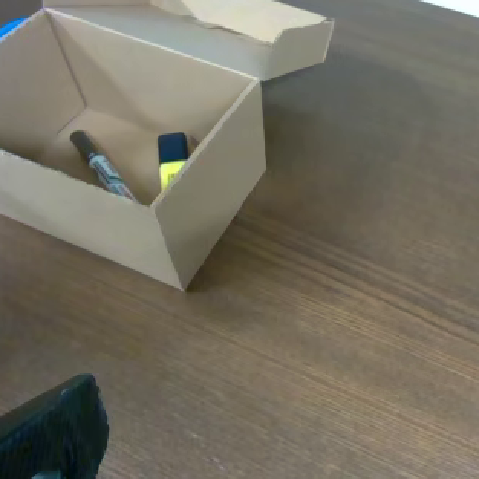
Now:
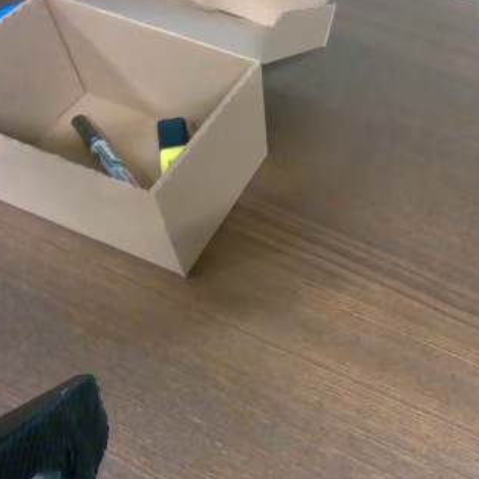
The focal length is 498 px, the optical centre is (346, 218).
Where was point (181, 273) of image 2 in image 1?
[179, 287]
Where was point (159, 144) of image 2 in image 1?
[159, 159]
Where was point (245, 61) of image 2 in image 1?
[244, 79]
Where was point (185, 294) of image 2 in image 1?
[184, 308]
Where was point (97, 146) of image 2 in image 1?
[94, 161]
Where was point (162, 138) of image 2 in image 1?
[162, 153]
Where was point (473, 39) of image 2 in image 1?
[470, 55]
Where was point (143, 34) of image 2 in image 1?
[144, 51]
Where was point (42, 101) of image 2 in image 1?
[43, 116]
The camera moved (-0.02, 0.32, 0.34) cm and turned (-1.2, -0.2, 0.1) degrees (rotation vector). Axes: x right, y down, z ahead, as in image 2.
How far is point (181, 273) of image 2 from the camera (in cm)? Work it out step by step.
Same point in image 1: (179, 287)
Lens distortion: small
Corrected for the turn = (179, 287) rotated by (1.2, 0.2, -0.1) degrees = (181, 277)
Disparity in y = 277 - 273 = 4 px, too small to triangulate
Depth ≈ 36.3 cm
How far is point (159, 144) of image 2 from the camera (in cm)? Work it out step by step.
Same point in image 1: (159, 159)
Lens distortion: small
Corrected for the turn = (159, 159) rotated by (1.2, 0.2, -0.1) degrees = (160, 149)
Disparity in y = 149 - 144 = 5 px, too small to triangulate
Depth ≈ 41.7 cm
